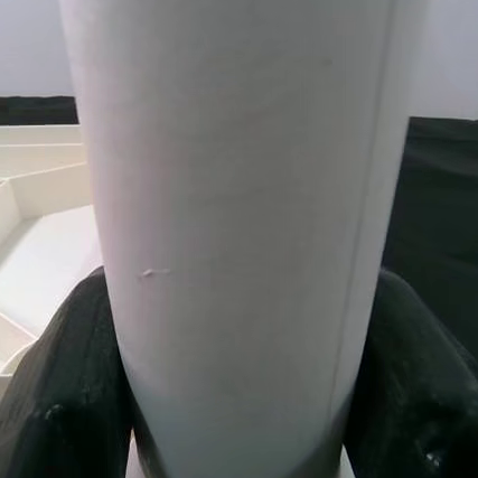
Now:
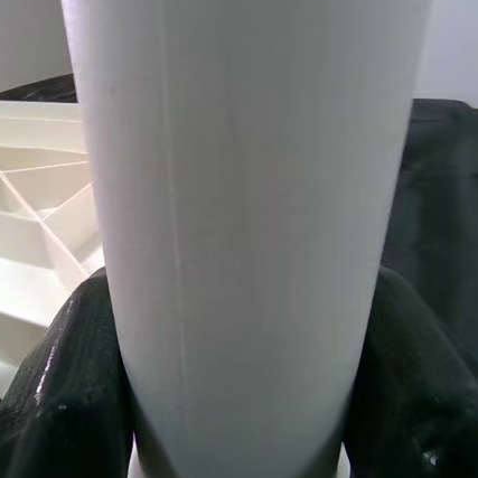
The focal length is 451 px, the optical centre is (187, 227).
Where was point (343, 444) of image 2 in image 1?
on the gripper
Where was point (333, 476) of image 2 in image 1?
on the gripper
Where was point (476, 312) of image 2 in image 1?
hidden
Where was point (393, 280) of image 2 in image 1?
on the gripper
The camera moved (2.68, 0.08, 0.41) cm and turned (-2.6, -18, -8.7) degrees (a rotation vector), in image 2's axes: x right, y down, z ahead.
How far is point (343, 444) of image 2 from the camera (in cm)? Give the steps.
In image 1: it moves with the camera, so can't triangulate
Depth ≈ 6.7 cm
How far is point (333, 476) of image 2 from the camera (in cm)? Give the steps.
In image 1: it moves with the camera, so can't triangulate
Depth ≈ 6.7 cm
